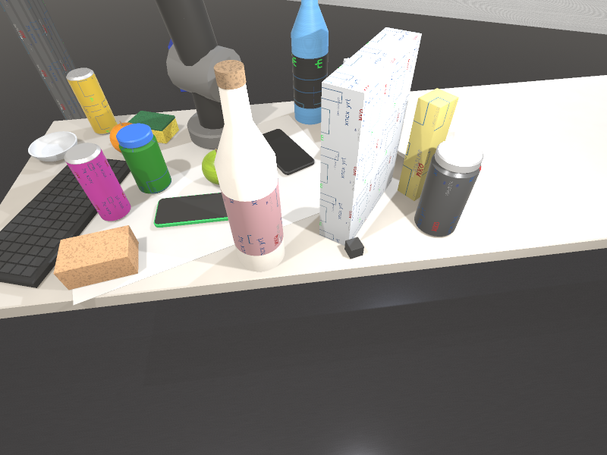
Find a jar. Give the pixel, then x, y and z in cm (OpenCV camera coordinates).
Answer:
(144, 158), at (-27.4, -12.0, 62.2)

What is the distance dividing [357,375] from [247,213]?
887 millimetres

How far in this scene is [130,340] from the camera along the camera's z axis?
125.7 centimetres

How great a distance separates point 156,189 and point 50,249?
19.4 centimetres

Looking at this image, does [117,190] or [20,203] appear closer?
[117,190]

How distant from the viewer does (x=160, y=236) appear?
613 mm

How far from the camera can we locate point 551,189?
0.670 metres

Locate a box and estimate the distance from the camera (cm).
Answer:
(97, 257), 52.8 cm

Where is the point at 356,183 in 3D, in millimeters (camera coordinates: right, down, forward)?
(72, -60, 492)

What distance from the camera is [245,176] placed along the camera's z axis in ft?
1.378

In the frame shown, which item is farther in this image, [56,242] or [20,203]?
[20,203]

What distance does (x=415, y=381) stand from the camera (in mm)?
1142

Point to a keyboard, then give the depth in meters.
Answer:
(47, 227), 0.610 meters

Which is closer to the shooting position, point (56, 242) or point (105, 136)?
point (56, 242)

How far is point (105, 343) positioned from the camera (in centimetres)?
125.0

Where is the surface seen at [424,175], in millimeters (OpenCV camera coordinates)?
(208, -89, 620)

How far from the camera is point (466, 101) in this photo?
2.925ft

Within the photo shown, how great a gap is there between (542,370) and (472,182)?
0.981m

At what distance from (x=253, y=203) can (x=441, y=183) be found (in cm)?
27.3

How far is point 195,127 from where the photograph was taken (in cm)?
77.6
